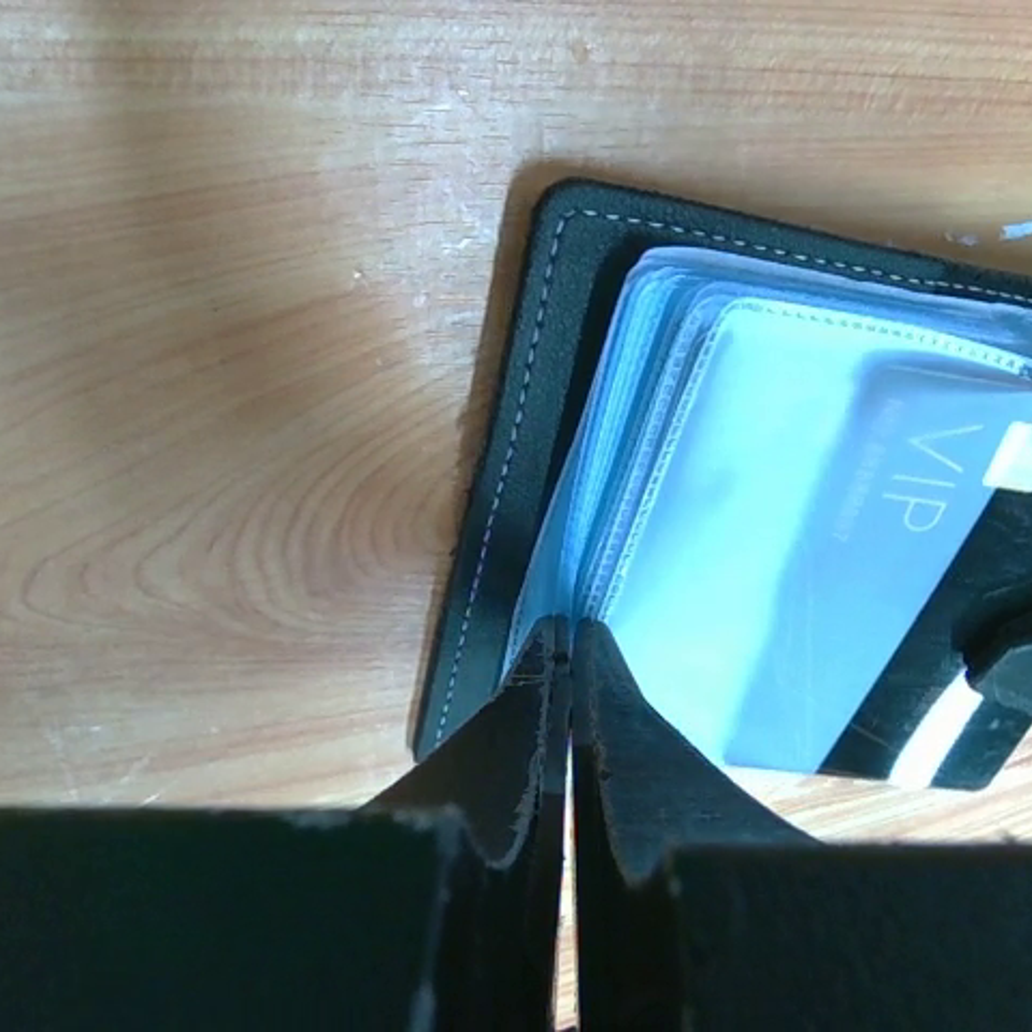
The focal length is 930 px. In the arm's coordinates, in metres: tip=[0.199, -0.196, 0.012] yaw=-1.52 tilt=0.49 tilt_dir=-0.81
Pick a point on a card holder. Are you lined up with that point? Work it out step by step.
Card holder: pixel (603, 224)
Spot straight below the gripper: (548, 600)
Error right in the picture ≈ 0.004 m
Error up in the picture ≈ 0.064 m
Picture right, in the arm's axes = (cos(yaw), sin(yaw)) = (cos(-1.52), sin(-1.52)) = (0.051, -0.999)
Picture up, in the arm's axes = (-sin(yaw), cos(yaw)) = (0.999, 0.051)
Move = error right * picture right + error up * picture up = 0.004 * (0.051, -0.999) + 0.064 * (0.999, 0.051) = (0.064, -0.001) m
Target = tip + move = (0.199, -0.196) + (0.064, -0.001) = (0.263, -0.197) m
Length of the move = sqrt(0.064^2 + (-0.001)^2) = 0.064 m
Lined up (within 0.02 m)? 0.064 >= 0.02, so no
